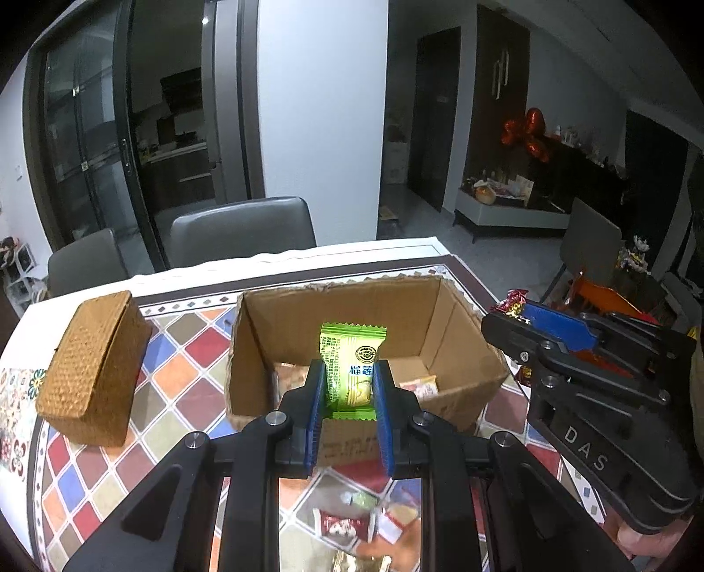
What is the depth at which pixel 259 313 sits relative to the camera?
28.7cm

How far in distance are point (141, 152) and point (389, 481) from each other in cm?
404.0

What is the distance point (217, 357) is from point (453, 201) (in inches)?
103.49

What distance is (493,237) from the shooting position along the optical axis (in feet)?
7.672

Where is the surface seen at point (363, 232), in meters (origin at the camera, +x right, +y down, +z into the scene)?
(0.082, -0.381, 1.506)

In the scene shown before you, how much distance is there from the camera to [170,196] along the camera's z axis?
8.772 feet

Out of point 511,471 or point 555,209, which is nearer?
point 511,471

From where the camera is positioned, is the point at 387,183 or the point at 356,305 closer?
the point at 356,305

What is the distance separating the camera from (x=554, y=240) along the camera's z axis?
2.490 metres

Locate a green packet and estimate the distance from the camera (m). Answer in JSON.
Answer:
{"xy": [351, 368], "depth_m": 0.116}

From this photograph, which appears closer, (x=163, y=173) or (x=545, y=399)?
(x=545, y=399)

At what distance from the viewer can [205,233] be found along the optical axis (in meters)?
0.589

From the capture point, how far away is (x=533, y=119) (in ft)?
5.579

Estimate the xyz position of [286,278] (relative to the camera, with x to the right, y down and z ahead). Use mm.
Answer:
(-129, -43, 545)

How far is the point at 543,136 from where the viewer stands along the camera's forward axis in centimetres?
180.5

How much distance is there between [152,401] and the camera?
31.0 cm

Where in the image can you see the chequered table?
[101, 475]

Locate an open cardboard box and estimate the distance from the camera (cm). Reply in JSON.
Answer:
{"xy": [458, 335], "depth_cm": 28.4}

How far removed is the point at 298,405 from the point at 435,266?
559 mm

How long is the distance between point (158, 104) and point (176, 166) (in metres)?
0.985
